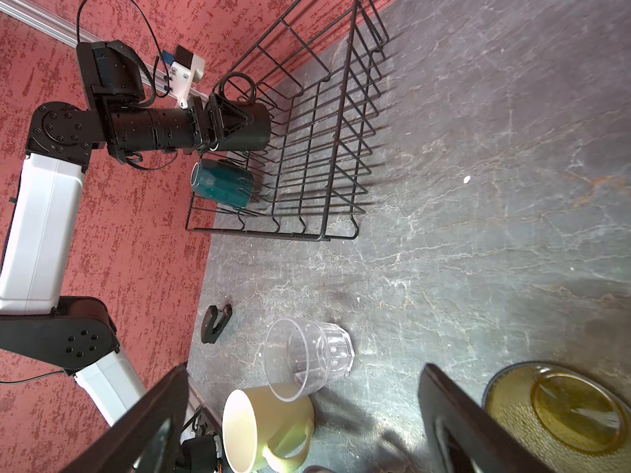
Would a ruler show the teal mug at <222, 184> as wider than 20 cm? Return a boolean.
false

From this vantage point, how far off is the teal mug at <222, 184>? Measure in centimeters. Just the number.
53.5

Measure the teal mug at <222, 184> for me, longest side. Measure in centimeters. Just the number.
12.5

